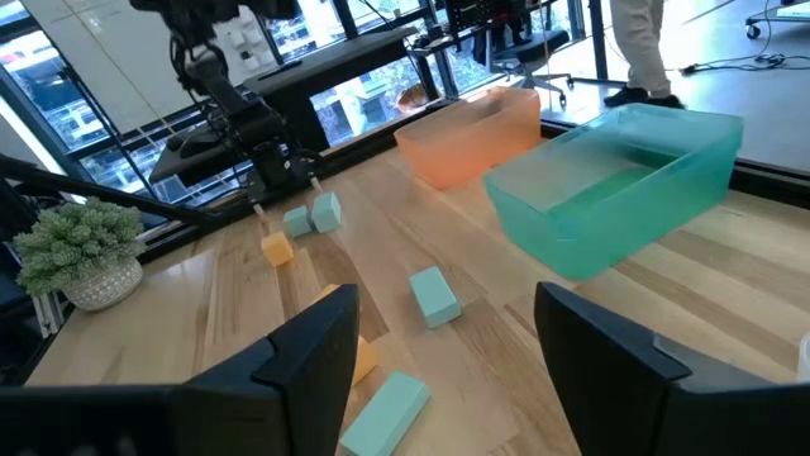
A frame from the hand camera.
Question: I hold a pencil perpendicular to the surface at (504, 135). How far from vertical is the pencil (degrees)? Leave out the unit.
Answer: 87

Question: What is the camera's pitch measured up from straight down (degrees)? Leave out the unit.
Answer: 61

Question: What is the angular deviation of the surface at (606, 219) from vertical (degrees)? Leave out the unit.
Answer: 5

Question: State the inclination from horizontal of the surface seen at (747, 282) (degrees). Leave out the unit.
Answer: 0

